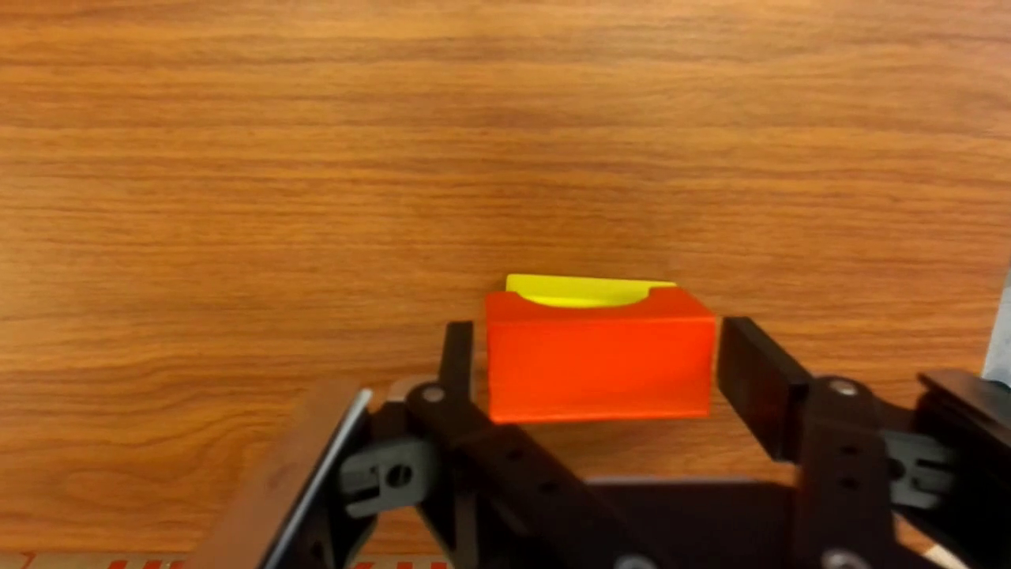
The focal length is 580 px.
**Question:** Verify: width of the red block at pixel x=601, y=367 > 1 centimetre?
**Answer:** yes

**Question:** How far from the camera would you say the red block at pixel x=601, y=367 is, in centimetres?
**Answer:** Somewhere near 15.4 centimetres.

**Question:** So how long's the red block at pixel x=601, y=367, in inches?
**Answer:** It measures roughly 2.4 inches.

